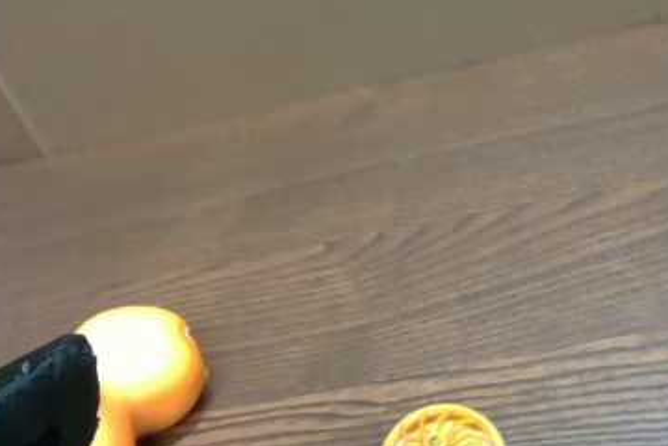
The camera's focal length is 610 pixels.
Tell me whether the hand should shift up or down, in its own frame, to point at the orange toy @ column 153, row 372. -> down
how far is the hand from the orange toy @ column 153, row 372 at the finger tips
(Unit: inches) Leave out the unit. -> 9.0
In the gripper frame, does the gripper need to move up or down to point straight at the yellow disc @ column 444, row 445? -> down
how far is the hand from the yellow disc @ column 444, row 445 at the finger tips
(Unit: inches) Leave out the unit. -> 6.5
